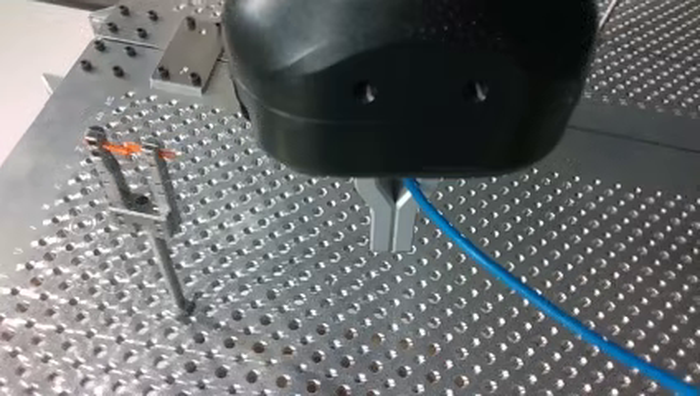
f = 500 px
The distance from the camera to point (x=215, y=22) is 53 centimeters.
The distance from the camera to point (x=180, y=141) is 44 centimeters.
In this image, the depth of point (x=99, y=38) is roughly 50 centimeters.
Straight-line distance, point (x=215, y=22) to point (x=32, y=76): 19 centimeters.
